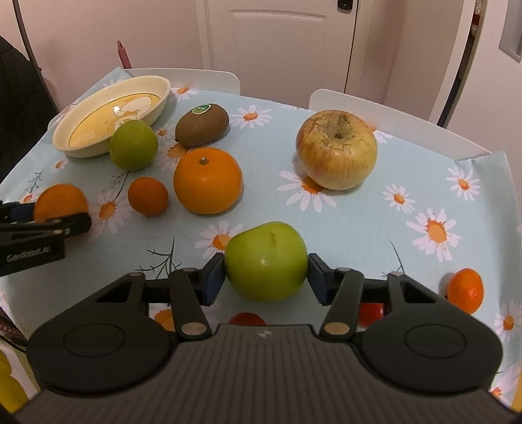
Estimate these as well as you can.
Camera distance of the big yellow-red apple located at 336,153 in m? 0.179m.
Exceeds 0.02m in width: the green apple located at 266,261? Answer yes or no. Yes.
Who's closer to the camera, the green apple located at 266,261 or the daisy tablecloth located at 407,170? The green apple.
